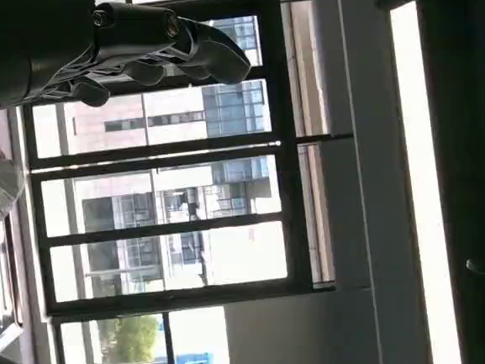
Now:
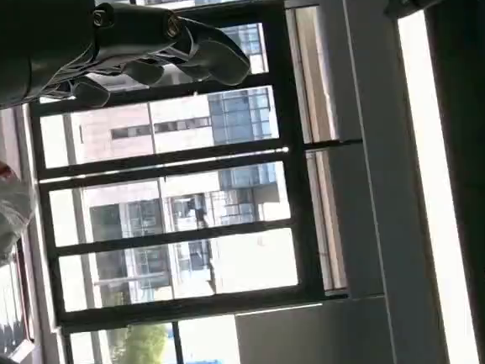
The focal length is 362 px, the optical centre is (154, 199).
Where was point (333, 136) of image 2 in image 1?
[325, 131]
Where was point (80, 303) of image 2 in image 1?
[71, 293]
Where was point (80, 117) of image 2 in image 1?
[74, 108]
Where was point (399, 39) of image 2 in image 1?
[391, 29]
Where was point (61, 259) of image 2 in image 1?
[52, 249]
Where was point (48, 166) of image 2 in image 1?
[40, 155]
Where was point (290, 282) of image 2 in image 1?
[279, 275]
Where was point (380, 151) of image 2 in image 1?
[370, 146]
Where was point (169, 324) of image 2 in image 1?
[159, 315]
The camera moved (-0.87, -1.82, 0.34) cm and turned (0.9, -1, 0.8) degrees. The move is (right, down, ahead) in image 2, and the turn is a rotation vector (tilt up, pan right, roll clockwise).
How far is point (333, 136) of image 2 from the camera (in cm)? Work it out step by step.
In image 1: (325, 131)
Lens distortion: small
Corrected for the turn = (325, 131) rotated by (-0.9, 1, -0.8) degrees = (331, 134)
Disparity in x = 331 − 333 = -2 px, too small to triangulate
Estimated depth ≈ 260.6 cm
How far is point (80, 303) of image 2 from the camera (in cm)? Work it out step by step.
In image 1: (71, 293)
Lens distortion: small
Corrected for the turn = (71, 293) rotated by (-0.9, 1, -0.8) degrees = (79, 300)
Disparity in y = 300 − 303 = -3 px, too small to triangulate
Estimated depth ≈ 276.2 cm
